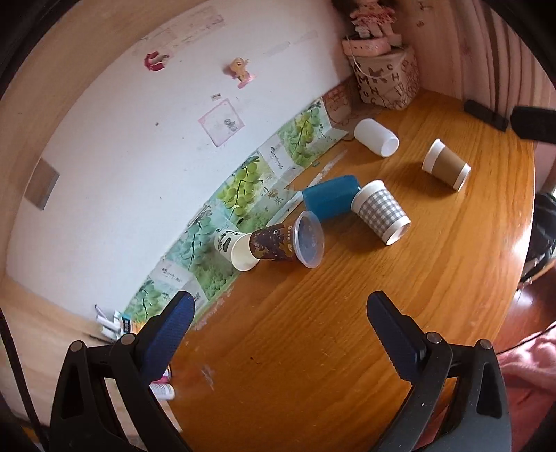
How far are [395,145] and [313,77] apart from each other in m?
0.247

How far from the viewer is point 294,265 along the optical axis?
376 millimetres

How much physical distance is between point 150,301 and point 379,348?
0.494 m

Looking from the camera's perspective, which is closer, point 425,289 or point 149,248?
point 425,289

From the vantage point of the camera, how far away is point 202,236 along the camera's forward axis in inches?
17.70

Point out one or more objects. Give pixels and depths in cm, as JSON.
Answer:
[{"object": "grey checked cup", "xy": [380, 210], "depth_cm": 28.7}, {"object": "white printed paper cup", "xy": [236, 249], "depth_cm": 37.4}, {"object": "brown patterned insert", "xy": [288, 241], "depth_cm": 31.6}, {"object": "plain white cup", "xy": [376, 137], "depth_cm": 37.3}, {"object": "brown sleeved cup", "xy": [446, 169], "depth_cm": 26.5}, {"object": "blue cup", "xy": [330, 198], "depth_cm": 35.4}]

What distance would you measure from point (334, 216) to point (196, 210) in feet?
0.894

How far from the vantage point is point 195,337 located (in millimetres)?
391

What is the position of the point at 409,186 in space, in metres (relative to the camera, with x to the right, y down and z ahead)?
(0.247, -0.086, 0.342)

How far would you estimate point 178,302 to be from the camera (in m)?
0.094

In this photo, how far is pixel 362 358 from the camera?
248 millimetres

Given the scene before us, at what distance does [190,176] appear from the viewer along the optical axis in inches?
14.55

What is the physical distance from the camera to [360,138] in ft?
1.357

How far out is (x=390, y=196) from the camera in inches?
11.61

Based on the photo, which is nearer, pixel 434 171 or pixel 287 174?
pixel 434 171

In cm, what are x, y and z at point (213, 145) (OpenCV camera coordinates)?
(-12.2, -16.4, 36.7)

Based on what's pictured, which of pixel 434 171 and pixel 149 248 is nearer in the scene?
pixel 434 171

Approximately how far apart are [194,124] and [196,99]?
1.82 inches
